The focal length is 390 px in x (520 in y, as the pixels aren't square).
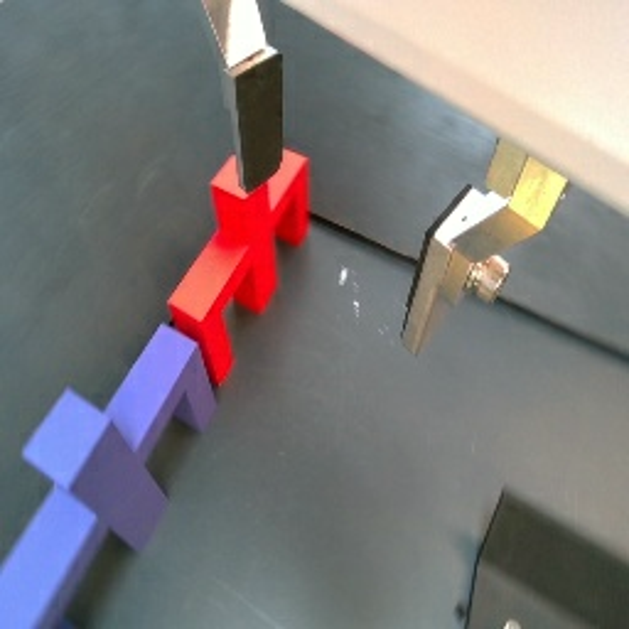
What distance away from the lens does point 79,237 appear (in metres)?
0.294

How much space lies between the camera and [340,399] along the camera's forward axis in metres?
0.309

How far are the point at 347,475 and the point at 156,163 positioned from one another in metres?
0.259

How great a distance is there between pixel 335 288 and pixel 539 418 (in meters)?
0.186

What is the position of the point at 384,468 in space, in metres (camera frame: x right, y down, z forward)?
(0.057, 0.083, 0.283)

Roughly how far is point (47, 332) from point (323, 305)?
216 mm

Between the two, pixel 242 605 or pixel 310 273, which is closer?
pixel 242 605

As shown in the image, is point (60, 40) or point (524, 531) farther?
point (60, 40)

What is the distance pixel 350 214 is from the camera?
387 millimetres

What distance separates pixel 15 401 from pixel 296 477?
7.70 inches

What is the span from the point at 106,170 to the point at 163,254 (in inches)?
2.61

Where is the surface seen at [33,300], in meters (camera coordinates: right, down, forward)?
(-0.194, -0.009, 0.270)

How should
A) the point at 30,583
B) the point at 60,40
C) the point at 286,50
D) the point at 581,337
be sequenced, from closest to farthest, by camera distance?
the point at 30,583 < the point at 60,40 < the point at 581,337 < the point at 286,50

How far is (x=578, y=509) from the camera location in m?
0.267

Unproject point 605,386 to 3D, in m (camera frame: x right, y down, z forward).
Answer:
(0.243, 0.043, 0.310)

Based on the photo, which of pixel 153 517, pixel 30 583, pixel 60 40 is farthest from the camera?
pixel 60 40

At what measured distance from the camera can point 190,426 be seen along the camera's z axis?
0.300 meters

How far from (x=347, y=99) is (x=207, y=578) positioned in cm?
33.5

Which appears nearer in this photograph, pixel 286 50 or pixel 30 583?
pixel 30 583

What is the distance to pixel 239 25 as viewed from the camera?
0.392 feet

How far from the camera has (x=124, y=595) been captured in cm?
24.7

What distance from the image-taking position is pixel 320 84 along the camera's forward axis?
0.389m

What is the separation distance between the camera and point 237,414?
0.305m
